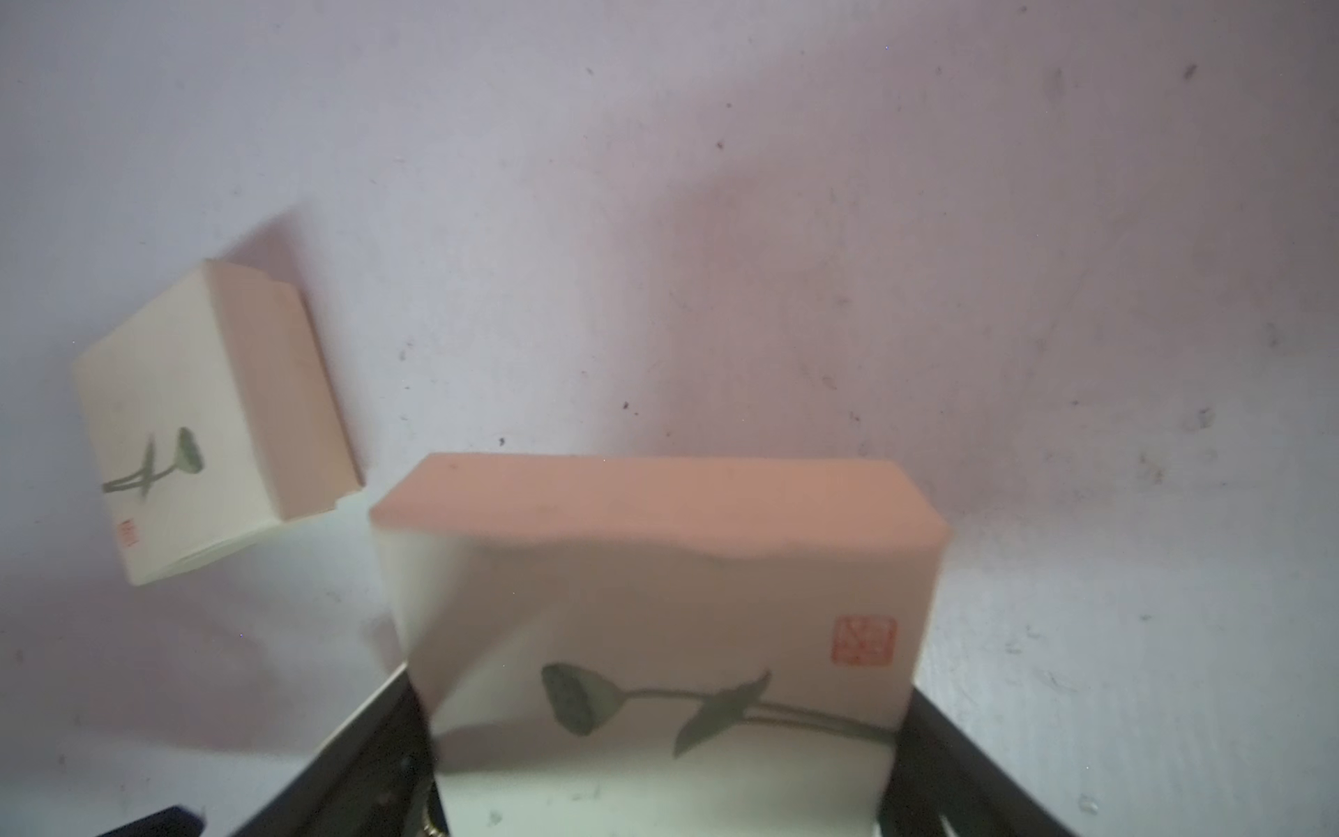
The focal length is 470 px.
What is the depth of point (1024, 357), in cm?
12.8
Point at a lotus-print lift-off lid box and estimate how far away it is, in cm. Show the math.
Location: (216, 431)
Opposite edges: (167, 289), (248, 543)
Size in pixels = √((248 − 167)² + (543 − 289)²) = 267 px
Physical size ≈ 9.1 cm
Depth = focal length × physical size ÷ size in pixels = 470 × 9.1 ÷ 267 = 16.0 cm
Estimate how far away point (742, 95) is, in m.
0.145
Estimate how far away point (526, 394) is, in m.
0.170
